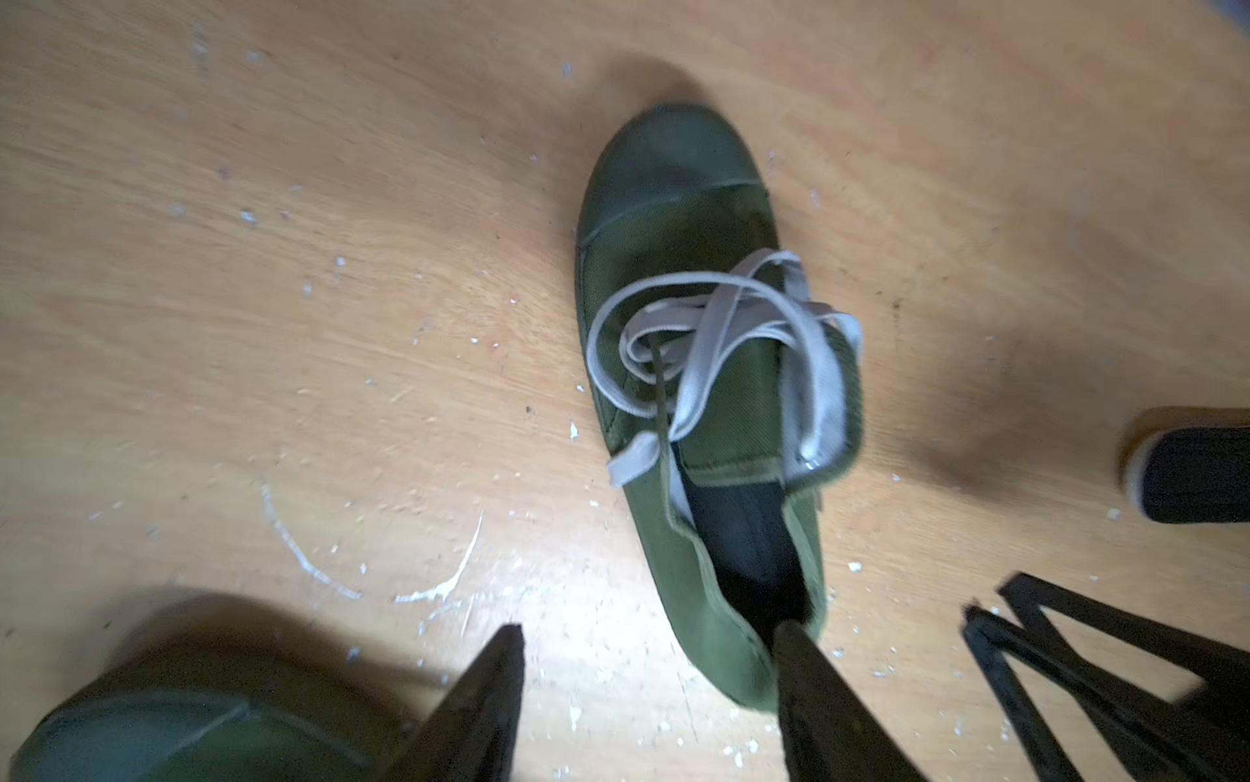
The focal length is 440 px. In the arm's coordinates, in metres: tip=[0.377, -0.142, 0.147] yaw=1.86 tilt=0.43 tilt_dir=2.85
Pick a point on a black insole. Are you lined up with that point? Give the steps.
Black insole: at (739, 525)
Spot straight below the gripper: (572, 466)
Gap right in the image ~ 0.064 m
Gap up in the image ~ -0.012 m
Image right, in the arm's axes = (cos(yaw), sin(yaw)) = (cos(1.86), sin(1.86)) = (-0.285, 0.958)
Image up, in the arm's axes = (-sin(yaw), cos(yaw)) = (-0.958, -0.285)
Move = gap right * image right + gap up * image up = 0.064 * (-0.285, 0.958) + (-0.012) * (-0.958, -0.285) = (-0.007, 0.065) m
Target = tip + move = (0.377, -0.142) + (-0.007, 0.065) = (0.370, -0.077) m
Distance to move = sqrt((-0.007)**2 + 0.065**2) = 0.065 m
Lined up (within 0.02 m)? 0.065 >= 0.02, so no
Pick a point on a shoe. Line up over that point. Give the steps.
Shoe: at (726, 438)
Spot straight below the gripper: (572, 466)
Gap right in the image ~ 0.056 m
Gap up in the image ~ 0.024 m
Image right, in the arm's axes = (cos(yaw), sin(yaw)) = (cos(1.86), sin(1.86)) = (-0.285, 0.958)
Image up, in the arm's axes = (-sin(yaw), cos(yaw)) = (-0.958, -0.285)
Move = gap right * image right + gap up * image up = 0.056 * (-0.285, 0.958) + 0.024 * (-0.958, -0.285) = (-0.039, 0.047) m
Target = tip + move = (0.377, -0.142) + (-0.039, 0.047) = (0.338, -0.095) m
Distance to move = sqrt((-0.039)**2 + 0.047**2) = 0.061 m
Lined up already (within 0.02 m)? 0.061 >= 0.02, so no
